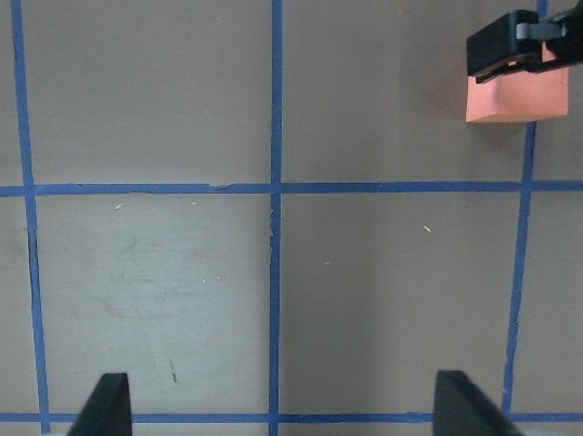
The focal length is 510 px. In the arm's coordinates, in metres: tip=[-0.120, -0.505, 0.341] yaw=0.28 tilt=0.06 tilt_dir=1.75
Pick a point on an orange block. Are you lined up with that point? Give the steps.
Orange block: at (521, 96)
Going straight down, the gripper lands at: (263, 247)
Offset right in the image ≈ 0.212 m
Offset up in the image ≈ 0.129 m
Image right, in the arm's axes = (cos(yaw), sin(yaw)) = (cos(0.28), sin(0.28)) = (0.961, 0.276)
Image up, in the arm's axes = (-sin(yaw), cos(yaw)) = (-0.276, 0.961)
Move = offset right × image right + offset up × image up = 0.212 × (0.961, 0.276) + 0.129 × (-0.276, 0.961) = (0.168, 0.182) m
Target = tip + move = (-0.120, -0.505) + (0.168, 0.182) = (0.048, -0.323) m
Length of the move = √(0.168² + 0.182²) = 0.248 m
Lined up (within 0.02 m)? 0.248 ≥ 0.02, so no
